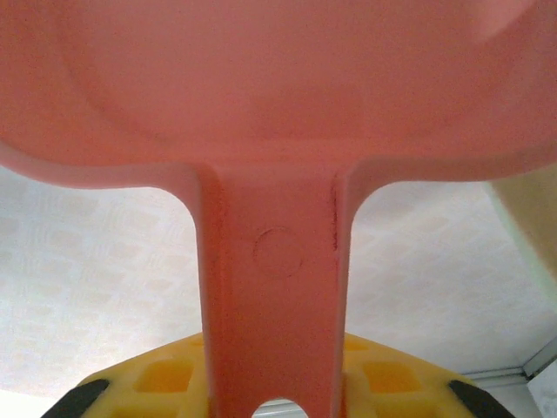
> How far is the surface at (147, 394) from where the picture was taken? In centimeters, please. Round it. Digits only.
6
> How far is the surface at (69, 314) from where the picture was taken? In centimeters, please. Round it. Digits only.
39
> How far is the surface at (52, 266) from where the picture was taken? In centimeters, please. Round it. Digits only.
32
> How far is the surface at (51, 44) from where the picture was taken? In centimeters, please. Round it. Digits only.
8
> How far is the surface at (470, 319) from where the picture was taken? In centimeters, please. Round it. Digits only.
52
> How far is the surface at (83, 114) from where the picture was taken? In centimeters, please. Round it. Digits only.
8
